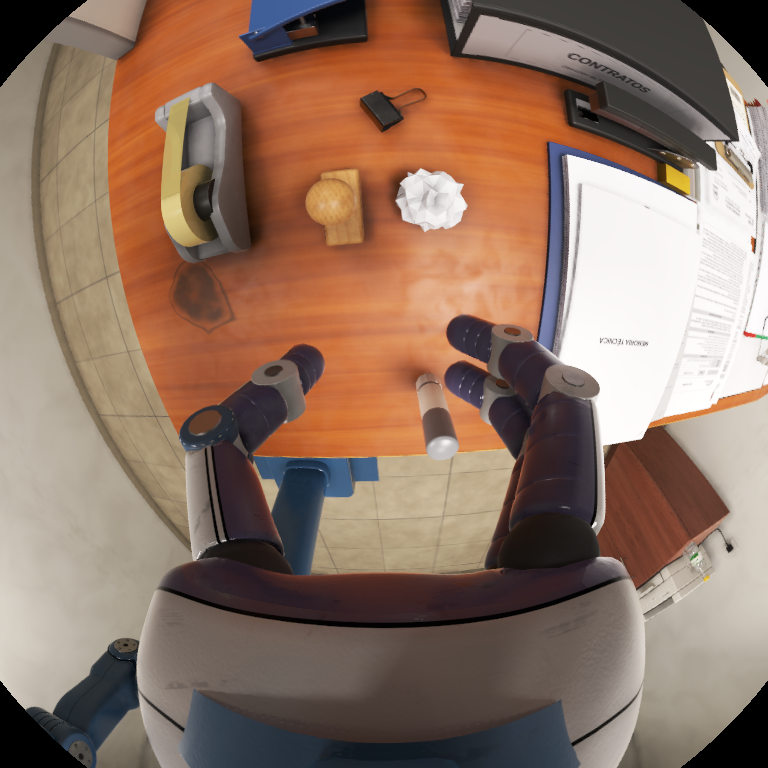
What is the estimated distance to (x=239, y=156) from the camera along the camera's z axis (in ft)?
0.56

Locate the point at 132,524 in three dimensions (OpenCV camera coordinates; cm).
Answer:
(-189.6, 105.9, 144.1)

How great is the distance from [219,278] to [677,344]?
0.53 m

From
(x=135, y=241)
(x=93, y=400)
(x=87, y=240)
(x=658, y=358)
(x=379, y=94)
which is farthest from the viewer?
(x=93, y=400)

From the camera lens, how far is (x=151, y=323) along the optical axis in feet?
0.84

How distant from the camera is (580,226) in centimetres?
18.7

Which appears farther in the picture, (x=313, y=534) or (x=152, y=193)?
(x=313, y=534)

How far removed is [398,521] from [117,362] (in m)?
1.88

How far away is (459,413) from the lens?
1.019 feet

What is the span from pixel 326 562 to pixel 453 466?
4.676 ft

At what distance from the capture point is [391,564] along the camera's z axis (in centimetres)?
199.3

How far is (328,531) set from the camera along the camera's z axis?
1.74 meters

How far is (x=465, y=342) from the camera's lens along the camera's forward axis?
0.360 feet

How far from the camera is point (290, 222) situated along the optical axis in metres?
0.21

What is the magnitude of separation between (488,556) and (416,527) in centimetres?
185.8

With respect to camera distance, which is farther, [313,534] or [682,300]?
[313,534]

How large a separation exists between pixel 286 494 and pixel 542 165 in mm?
1004

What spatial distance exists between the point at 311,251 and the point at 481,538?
2124 millimetres

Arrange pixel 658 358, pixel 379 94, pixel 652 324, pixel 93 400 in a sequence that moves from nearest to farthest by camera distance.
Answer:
pixel 379 94
pixel 652 324
pixel 658 358
pixel 93 400

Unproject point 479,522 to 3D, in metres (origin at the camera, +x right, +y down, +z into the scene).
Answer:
(0.620, 0.899, 1.684)

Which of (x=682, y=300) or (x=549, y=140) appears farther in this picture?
(x=682, y=300)

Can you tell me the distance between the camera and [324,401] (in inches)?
11.97

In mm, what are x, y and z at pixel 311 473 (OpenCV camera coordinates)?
(-253, 312, 966)
